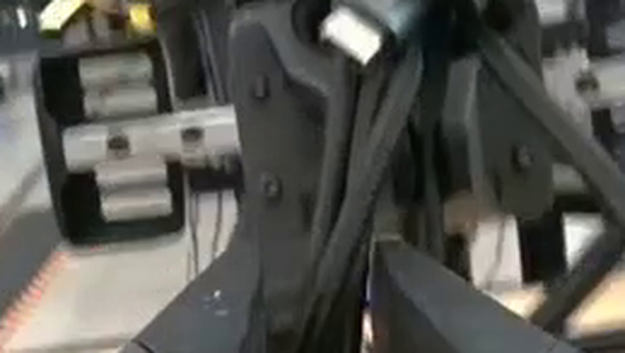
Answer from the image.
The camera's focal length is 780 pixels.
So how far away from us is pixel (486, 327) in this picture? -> Maybe 3.1 inches.
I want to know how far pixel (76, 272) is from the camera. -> Its depth is about 115.9 inches.
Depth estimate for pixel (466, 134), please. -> About 5.3 inches.
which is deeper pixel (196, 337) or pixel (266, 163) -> I'd go with pixel (266, 163).
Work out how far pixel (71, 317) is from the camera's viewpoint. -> Roughly 101.8 inches.
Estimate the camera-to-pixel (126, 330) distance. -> It's roughly 96.9 inches from the lens.
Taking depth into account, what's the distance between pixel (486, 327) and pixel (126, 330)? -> About 98.6 inches, straight-line.
